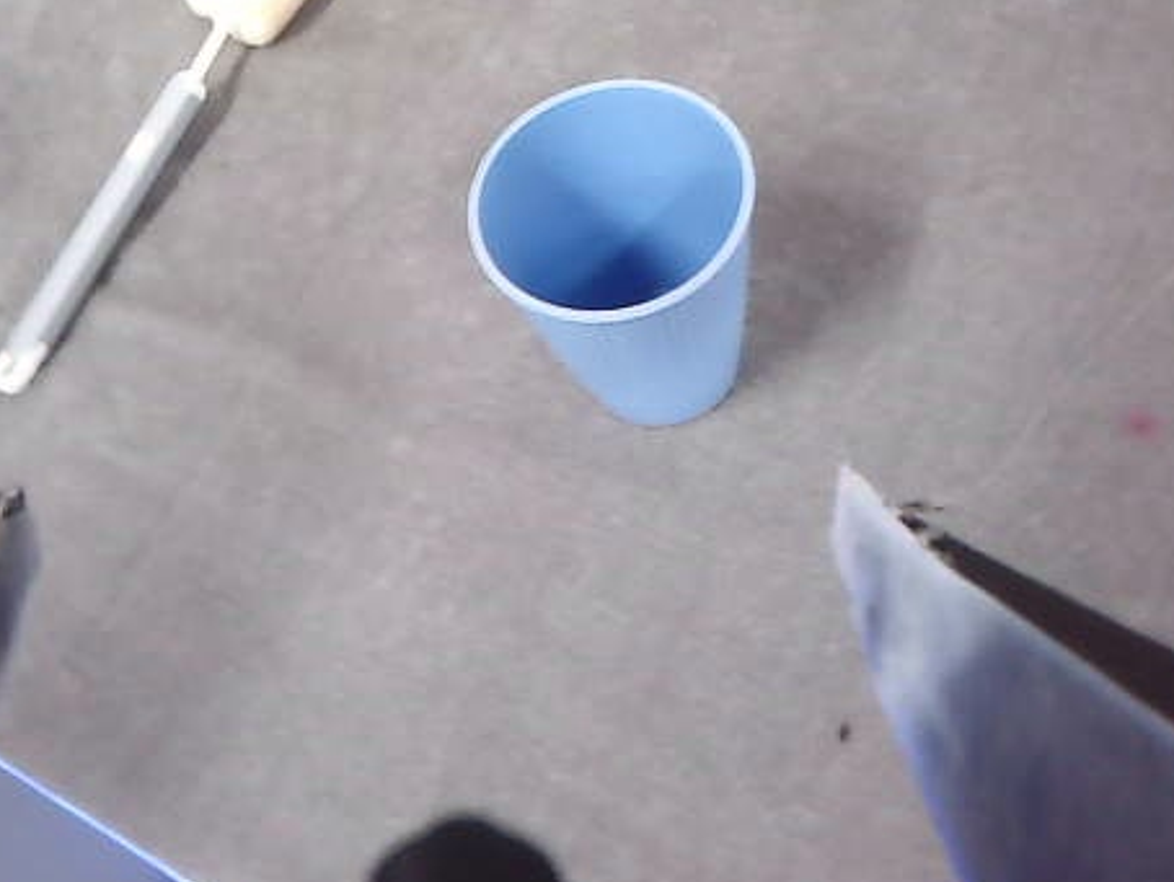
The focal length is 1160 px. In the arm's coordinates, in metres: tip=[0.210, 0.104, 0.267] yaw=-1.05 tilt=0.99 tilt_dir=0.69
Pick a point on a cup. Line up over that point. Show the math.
Cup: pixel (614, 195)
Spot straight below the gripper: (666, 871)
Gap right in the image ≈ 0.009 m (measured in the arm's xy plane; from this camera angle, the point appears left of the landing spot)
Gap up in the image ≈ 0.195 m
Image right, in the arm's axes = (cos(yaw), sin(yaw)) = (cos(-1.05), sin(-1.05)) = (0.498, -0.867)
Image up, in the arm's axes = (-sin(yaw), cos(yaw)) = (0.867, 0.498)
Move = gap right × image right + gap up × image up = 0.009 × (0.498, -0.867) + 0.195 × (0.867, 0.498) = (0.174, 0.089) m
New position = tip + move = (0.210, 0.104) + (0.174, 0.089) = (0.384, 0.193) m
Distance to move = √(0.174² + 0.089²) = 0.195 m
Lined up before moving (within 0.02 m)? 0.195 ≥ 0.02, so no
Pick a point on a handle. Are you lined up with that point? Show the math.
Handle: pixel (91, 247)
Spot straight below the gripper: (666, 871)
Gap right in the image ≈ -0.226 m
Gap up in the image ≈ 0.257 m
Image right, in the arm's axes = (cos(yaw), sin(yaw)) = (cos(-1.05), sin(-1.05)) = (0.498, -0.867)
Image up, in the arm's axes = (-sin(yaw), cos(yaw)) = (0.867, 0.498)
Move = gap right × image right + gap up × image up = -0.226 × (0.498, -0.867) + 0.257 × (0.867, 0.498) = (0.110, 0.324) m
New position = tip + move = (0.210, 0.104) + (0.110, 0.324) = (0.320, 0.428) m
Distance to move = √(0.110² + 0.324²) = 0.342 m
Lined up (within 0.02 m)? 0.342 ≥ 0.02, so no
